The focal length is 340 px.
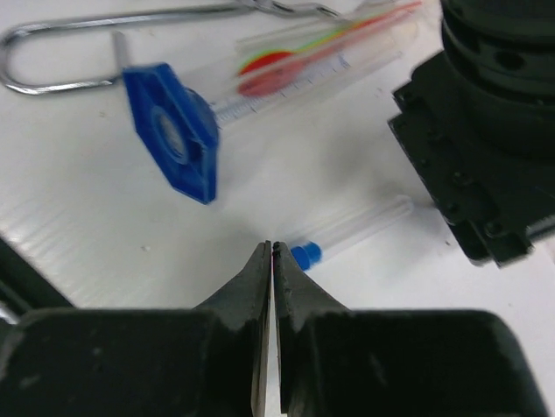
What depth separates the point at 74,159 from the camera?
0.447ft

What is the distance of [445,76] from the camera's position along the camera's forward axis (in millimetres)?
127

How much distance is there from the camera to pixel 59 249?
13.0cm

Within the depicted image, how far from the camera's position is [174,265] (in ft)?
0.48

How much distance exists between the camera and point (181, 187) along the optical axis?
142 mm

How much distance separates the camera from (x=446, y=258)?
0.683 ft

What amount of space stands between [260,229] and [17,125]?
10.7 centimetres

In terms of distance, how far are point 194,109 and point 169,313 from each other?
83 millimetres

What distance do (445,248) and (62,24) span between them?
8.96 inches

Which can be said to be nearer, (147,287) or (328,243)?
(147,287)

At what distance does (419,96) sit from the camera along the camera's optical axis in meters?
0.13

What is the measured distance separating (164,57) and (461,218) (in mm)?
142

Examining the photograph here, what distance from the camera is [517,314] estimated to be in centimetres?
22.7

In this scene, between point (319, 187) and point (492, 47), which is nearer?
point (492, 47)

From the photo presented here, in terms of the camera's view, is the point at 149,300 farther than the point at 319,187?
No

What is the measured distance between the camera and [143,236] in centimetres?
14.3

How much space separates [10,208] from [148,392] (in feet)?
0.43

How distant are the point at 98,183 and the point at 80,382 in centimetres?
12.4

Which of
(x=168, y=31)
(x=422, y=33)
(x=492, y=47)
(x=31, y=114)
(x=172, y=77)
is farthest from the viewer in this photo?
(x=422, y=33)

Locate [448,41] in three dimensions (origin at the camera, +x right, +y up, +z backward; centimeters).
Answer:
(4.2, 4.1, -8.3)

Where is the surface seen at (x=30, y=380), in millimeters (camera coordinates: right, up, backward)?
(-22, -15, -30)

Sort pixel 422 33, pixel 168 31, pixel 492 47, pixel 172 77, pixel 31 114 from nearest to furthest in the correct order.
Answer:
pixel 492 47, pixel 172 77, pixel 31 114, pixel 168 31, pixel 422 33

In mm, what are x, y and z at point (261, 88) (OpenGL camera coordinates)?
(-8, 58, -167)
